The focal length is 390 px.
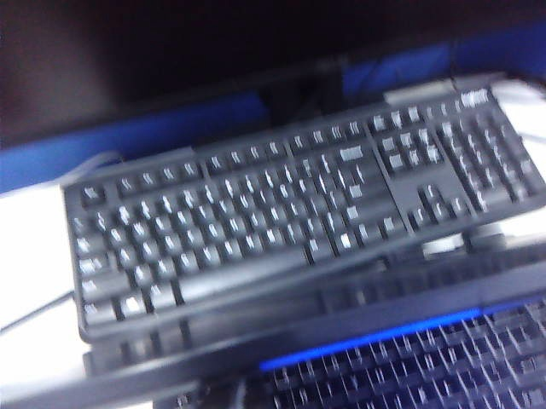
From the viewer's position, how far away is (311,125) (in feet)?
1.241

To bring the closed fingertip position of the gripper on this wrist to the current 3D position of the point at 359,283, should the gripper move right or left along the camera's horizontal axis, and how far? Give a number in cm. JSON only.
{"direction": "right", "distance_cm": 7.4}

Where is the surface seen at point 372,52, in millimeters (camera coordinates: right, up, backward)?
(75, 125, -317)

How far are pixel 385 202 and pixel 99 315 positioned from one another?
0.857 ft

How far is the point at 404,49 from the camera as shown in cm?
32.6

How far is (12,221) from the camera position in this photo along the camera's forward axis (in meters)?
0.420

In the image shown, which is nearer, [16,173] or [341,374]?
[341,374]

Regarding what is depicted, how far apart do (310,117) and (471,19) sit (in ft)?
0.521

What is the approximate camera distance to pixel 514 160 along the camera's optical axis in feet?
1.243

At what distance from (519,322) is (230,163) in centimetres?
26.8

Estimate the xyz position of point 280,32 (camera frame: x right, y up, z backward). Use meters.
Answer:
(0.000, 0.125, -0.281)

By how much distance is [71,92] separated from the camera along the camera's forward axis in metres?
0.267

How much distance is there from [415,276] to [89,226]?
281mm

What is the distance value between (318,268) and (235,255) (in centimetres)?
7.1

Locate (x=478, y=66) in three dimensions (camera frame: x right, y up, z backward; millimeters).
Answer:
(283, 199, -557)

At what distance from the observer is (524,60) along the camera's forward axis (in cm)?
57.7

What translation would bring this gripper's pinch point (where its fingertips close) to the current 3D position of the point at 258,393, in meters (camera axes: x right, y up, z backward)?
(-0.006, -0.094, -0.177)

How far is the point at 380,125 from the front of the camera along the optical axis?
38.0cm

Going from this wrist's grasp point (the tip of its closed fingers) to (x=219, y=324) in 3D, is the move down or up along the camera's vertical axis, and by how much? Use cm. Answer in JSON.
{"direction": "down", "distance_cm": 5.4}

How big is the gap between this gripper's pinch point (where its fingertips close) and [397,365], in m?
0.218

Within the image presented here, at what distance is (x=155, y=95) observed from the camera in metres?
0.288

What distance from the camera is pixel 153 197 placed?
34.9cm

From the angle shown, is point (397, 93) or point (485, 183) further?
point (397, 93)

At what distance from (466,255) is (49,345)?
356 mm
